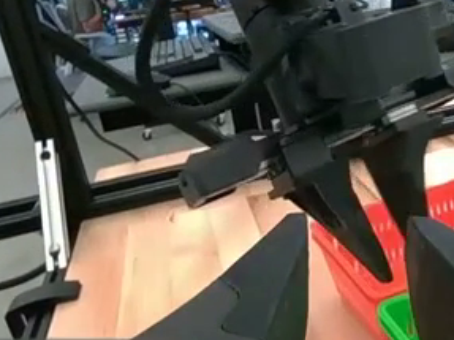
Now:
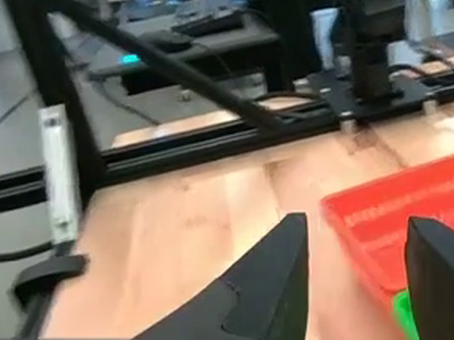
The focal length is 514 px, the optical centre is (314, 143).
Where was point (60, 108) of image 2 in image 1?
[51, 142]
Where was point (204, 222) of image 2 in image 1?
[193, 250]
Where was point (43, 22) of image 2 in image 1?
[44, 61]
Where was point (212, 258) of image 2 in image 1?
[203, 283]
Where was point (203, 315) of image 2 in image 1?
on the gripper
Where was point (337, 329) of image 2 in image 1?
out of view
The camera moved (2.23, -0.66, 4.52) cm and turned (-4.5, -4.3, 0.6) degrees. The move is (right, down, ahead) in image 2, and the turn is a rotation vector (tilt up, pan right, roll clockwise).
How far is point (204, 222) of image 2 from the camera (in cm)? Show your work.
Match in image 1: (193, 250)
Lens distortion: small
Without the rotation = (193, 250) rotated by (4.5, 4.3, -0.6) degrees = (235, 208)
Disparity in x = 235 - 204 = 31 px
Pixels from centre = 235 - 314 = -79 px
Depth = (focal length * move right - pixels from centre * move ahead) / disparity = (514 * 2.23 - (-79) * 4.52) / 31 = (1146.22 - (-357.08)) / 31 = 1503.3 / 31 = 48.5 cm
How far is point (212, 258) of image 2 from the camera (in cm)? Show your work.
Match in image 1: (203, 283)
Lens distortion: small
Without the rotation = (203, 283) rotated by (4.5, 4.3, -0.6) degrees = (246, 240)
Disparity in x = 246 - 212 = 34 px
Pixels from centre = 246 - 314 = -68 px
Depth = (focal length * move right - pixels from centre * move ahead) / disparity = (514 * 2.23 - (-68) * 4.52) / 34 = (1146.22 - (-307.36)) / 34 = 1453.58 / 34 = 42.8 cm
